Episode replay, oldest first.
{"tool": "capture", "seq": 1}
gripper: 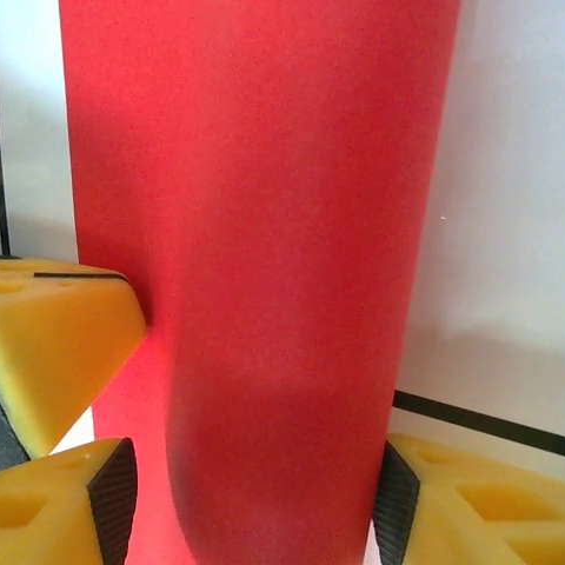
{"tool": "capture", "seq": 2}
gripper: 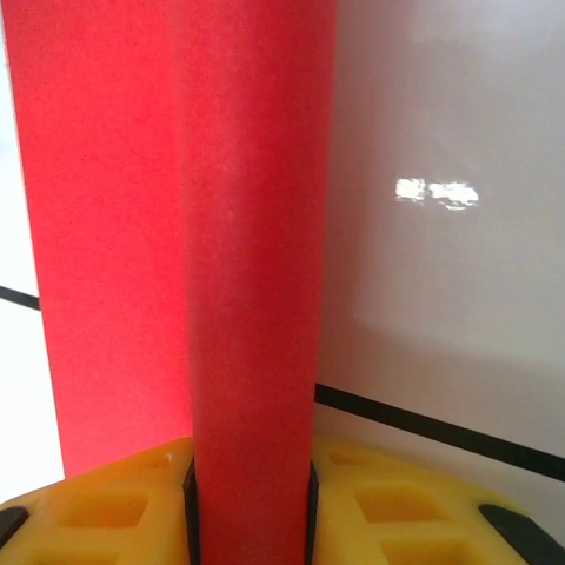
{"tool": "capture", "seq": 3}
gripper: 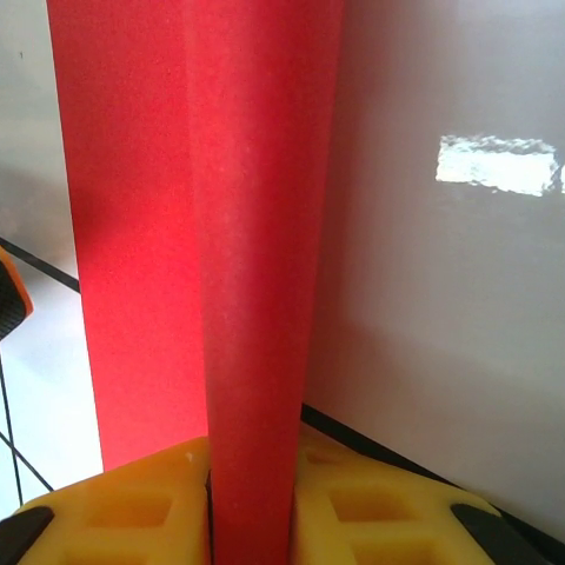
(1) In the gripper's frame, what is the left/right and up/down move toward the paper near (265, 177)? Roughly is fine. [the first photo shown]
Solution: 0 centimeters to the right / 5 centimeters up.
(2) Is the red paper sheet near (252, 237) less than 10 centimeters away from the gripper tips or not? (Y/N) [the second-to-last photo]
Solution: Y.
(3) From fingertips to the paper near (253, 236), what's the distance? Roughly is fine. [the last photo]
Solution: About 6 centimeters.
